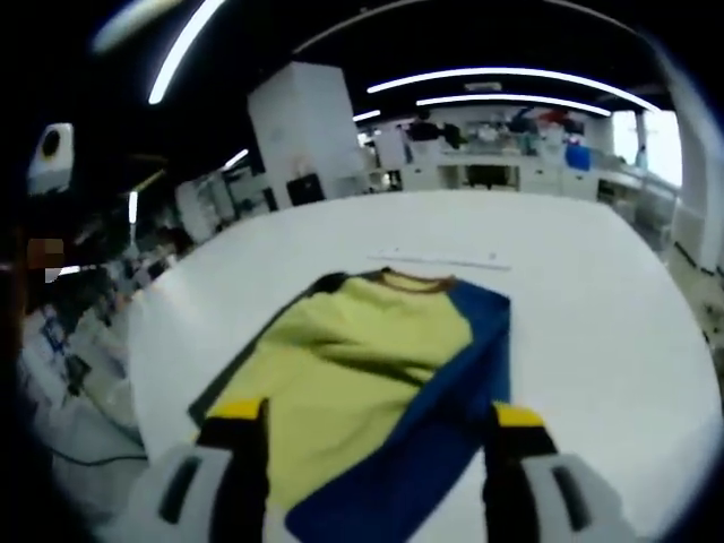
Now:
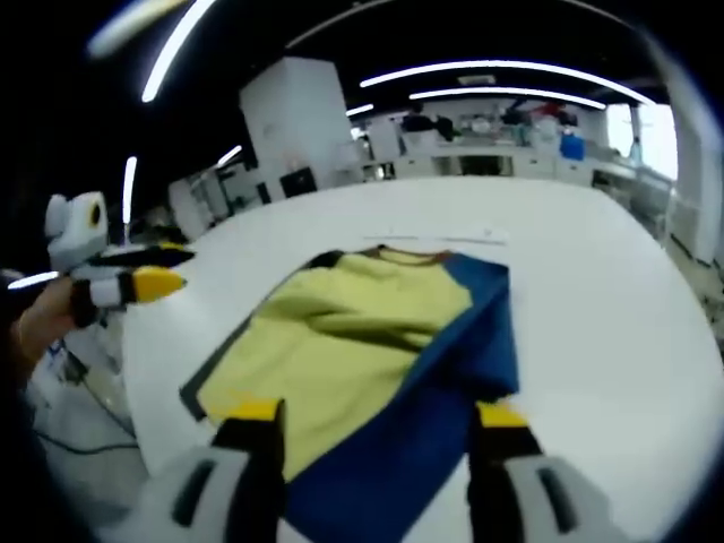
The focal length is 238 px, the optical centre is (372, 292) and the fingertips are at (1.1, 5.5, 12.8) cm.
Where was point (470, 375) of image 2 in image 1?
[469, 411]
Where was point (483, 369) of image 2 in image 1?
[483, 405]
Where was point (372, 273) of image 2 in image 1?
[376, 300]
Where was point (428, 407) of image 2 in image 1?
[426, 440]
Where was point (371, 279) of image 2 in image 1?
[375, 308]
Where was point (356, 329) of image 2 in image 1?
[360, 360]
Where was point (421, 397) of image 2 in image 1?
[420, 431]
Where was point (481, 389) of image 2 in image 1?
[480, 424]
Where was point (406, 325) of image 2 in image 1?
[408, 359]
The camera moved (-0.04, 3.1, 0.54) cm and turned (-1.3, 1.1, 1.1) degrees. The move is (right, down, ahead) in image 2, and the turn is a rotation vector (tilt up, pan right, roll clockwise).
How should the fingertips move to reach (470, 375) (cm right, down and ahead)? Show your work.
Match in image 1: (469, 411)
Lens distortion: too large to triangulate
Depth by eye: about 16.7 cm
Right of the camera: about 7.7 cm
Down from the camera: about 6.4 cm
Offset = (right, down, depth) - fingertips = (7.7, 6.4, 16.7) - (1.1, 5.5, 12.8) = (6.6, 0.9, 3.9) cm
Between the fingers? no
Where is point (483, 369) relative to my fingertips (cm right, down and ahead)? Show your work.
Match in image 1: (483, 405)
Lens distortion: too large to triangulate
Depth by eye: about 16.2 cm
Right of the camera: about 8.6 cm
Down from the camera: about 5.9 cm
Offset = (right, down, depth) - fingertips = (8.6, 5.9, 16.2) - (1.1, 5.5, 12.8) = (7.5, 0.4, 3.4) cm
Between the fingers? no
